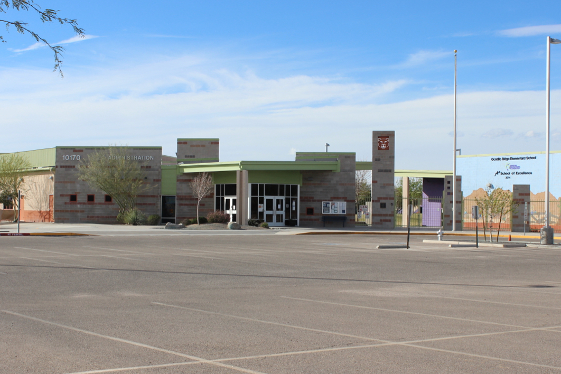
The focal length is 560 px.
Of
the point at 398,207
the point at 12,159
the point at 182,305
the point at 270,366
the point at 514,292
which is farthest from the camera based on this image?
the point at 398,207

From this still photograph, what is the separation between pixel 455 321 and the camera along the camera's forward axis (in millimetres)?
8687

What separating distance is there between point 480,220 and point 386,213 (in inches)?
289

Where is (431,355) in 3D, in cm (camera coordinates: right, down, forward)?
(179, 200, 660)

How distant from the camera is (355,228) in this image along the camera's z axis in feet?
136

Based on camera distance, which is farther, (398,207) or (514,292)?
(398,207)

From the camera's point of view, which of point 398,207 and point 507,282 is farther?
point 398,207

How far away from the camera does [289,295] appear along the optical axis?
11.3 m

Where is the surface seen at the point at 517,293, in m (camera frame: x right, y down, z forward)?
(5.08, 2.28, 11.90)

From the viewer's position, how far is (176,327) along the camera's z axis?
8.06 m

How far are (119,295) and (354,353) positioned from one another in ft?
19.4

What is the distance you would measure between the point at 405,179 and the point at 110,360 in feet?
166

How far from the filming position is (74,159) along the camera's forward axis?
46400 millimetres

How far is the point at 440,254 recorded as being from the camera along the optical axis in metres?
21.7

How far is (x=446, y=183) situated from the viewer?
41388 millimetres

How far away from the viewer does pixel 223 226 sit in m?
37.9

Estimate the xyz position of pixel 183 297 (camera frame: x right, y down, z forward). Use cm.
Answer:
(-186, 213, 1081)

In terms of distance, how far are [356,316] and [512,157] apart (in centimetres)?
3814

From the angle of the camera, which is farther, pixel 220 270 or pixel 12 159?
pixel 12 159

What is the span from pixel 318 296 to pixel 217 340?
431 centimetres

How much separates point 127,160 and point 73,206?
5958 mm

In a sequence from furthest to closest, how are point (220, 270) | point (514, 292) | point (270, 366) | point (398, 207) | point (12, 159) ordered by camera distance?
point (398, 207)
point (12, 159)
point (220, 270)
point (514, 292)
point (270, 366)

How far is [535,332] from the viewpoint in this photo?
7.95 meters
